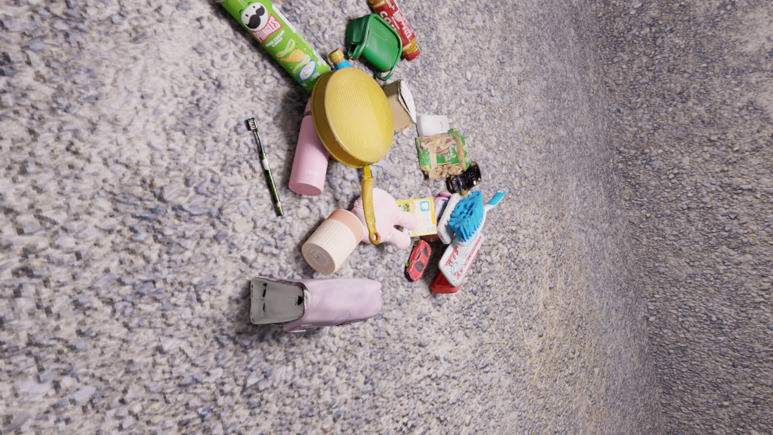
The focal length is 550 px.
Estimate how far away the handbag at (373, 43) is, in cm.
126.4
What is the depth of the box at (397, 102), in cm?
125.1
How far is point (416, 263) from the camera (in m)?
1.32
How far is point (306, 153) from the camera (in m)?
1.05
